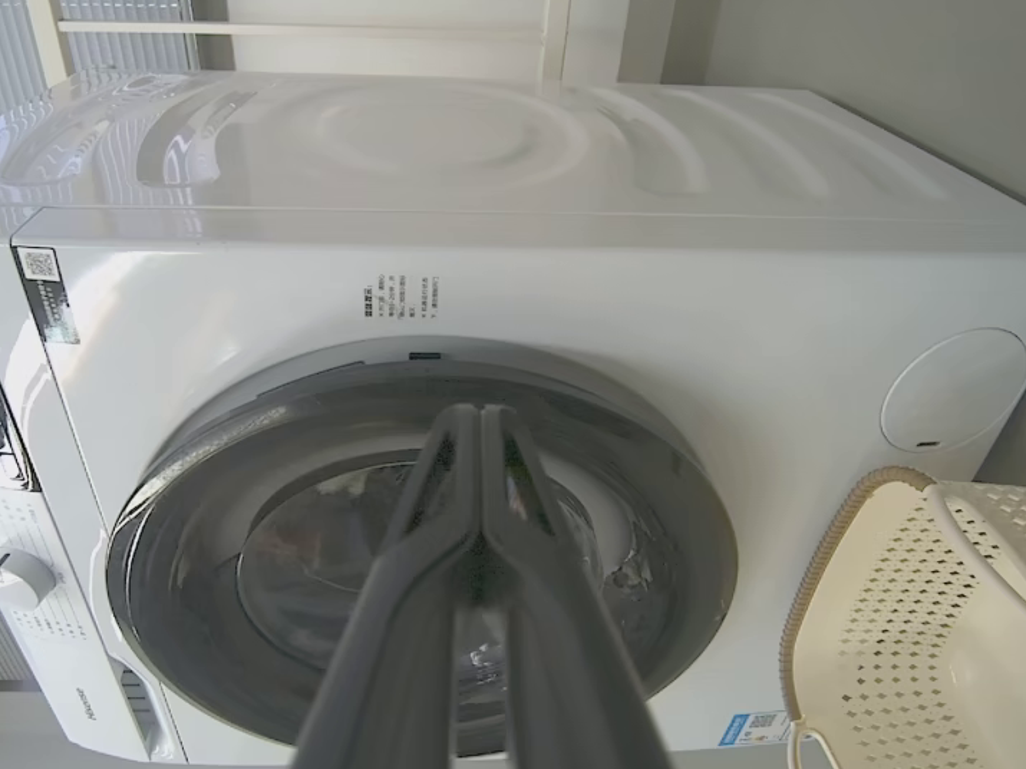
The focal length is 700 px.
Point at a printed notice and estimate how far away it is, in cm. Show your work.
Pixel: (405, 293)
Edge pixels: (362, 297), (441, 297)
Apparent span = 441 - 362 = 79 px
Physical span ~ 4.6 cm
Distance from the camera = focal length * physical span / apparent span = 700 * 4.6 / 79 = 40.8 cm
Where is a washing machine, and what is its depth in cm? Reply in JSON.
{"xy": [188, 281], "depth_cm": 40.0}
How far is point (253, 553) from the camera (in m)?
0.51
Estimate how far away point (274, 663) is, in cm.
57.3
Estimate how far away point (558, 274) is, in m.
0.41
